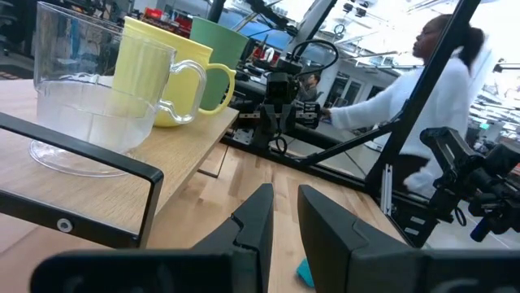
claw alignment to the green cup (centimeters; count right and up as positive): -9, +8
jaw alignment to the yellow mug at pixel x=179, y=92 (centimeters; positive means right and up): -9, +2
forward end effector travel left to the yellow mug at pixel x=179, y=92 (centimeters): 17
